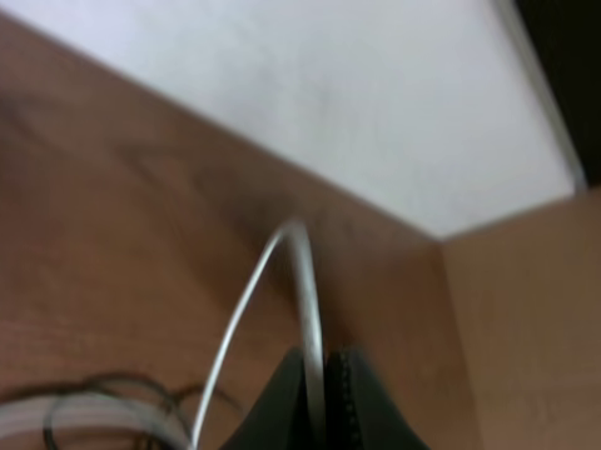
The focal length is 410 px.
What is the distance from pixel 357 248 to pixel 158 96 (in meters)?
0.432

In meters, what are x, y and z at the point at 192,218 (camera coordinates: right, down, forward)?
(-0.128, -0.008, 0.492)

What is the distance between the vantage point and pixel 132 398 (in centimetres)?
37.5

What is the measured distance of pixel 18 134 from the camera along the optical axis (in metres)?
0.374

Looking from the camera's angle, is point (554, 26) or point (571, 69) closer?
point (554, 26)

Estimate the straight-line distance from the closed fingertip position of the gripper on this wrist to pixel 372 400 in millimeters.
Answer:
30

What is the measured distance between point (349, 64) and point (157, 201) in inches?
11.10

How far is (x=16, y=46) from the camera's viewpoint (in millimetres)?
398

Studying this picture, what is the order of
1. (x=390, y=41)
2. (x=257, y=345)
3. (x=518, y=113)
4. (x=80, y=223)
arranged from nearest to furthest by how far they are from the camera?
(x=80, y=223) → (x=390, y=41) → (x=257, y=345) → (x=518, y=113)

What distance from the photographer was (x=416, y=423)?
0.731 meters

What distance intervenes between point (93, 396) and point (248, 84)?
0.377m

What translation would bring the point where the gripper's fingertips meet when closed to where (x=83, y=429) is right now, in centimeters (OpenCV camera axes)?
(-18.1, 13.2, 24.4)

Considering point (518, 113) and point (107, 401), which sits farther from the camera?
point (518, 113)

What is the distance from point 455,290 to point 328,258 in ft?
1.774

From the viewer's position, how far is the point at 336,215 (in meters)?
0.745

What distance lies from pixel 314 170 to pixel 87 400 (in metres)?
0.497

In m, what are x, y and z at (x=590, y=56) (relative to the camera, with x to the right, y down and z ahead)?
(0.477, -0.277, 0.634)

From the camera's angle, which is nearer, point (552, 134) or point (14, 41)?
point (14, 41)

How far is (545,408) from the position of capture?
86.2 cm

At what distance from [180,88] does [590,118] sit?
772 mm

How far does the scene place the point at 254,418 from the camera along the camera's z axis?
0.205 feet

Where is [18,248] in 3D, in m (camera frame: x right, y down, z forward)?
(-0.231, 0.019, 0.345)

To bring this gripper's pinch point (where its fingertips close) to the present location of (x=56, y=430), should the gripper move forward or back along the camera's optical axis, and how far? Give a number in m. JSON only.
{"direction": "forward", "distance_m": 0.230}

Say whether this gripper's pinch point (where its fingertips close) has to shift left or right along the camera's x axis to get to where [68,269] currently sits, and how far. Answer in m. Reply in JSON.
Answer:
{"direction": "left", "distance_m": 0.209}

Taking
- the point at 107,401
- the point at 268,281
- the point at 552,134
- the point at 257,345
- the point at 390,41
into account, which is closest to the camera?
the point at 107,401

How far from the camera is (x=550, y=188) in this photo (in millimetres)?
894

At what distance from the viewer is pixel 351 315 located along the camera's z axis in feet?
2.239
